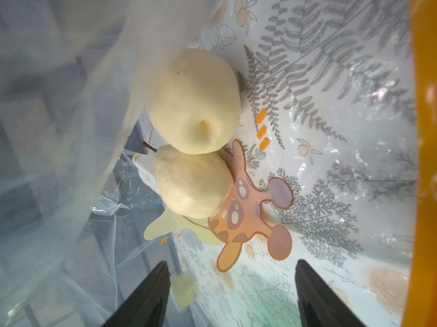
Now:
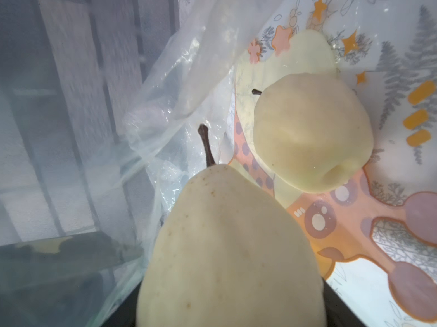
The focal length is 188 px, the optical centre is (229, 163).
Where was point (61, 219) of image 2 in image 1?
[39, 315]
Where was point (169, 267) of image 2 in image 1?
moved
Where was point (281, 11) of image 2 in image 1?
hidden
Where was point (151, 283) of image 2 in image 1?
moved
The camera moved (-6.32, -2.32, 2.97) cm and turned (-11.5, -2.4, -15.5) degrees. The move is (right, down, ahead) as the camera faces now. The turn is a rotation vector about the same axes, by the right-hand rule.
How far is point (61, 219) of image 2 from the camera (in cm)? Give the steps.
Match in image 1: (39, 315)
Lens distortion: small, but non-square pixels can throw off triangulation
Depth ≈ 50.9 cm
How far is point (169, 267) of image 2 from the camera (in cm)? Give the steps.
Match in image 1: it moved, so can't triangulate
Depth ≈ 6.2 cm
